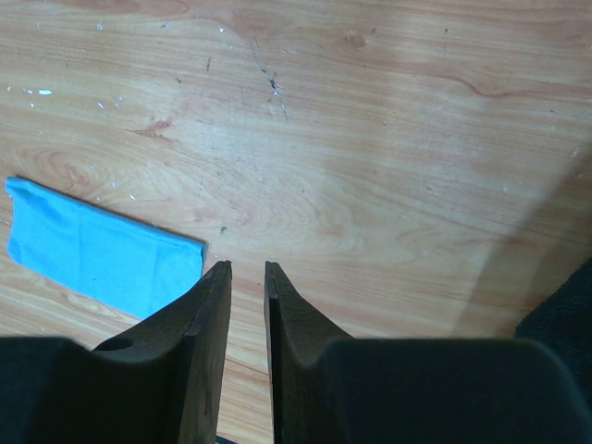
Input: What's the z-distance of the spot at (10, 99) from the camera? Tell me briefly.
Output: 23 centimetres or so.
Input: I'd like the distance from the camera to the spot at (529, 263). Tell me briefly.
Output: Looks like 19 centimetres.
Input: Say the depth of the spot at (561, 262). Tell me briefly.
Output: Looks like 19 centimetres.
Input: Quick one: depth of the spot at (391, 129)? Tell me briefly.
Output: 19 centimetres, roughly.
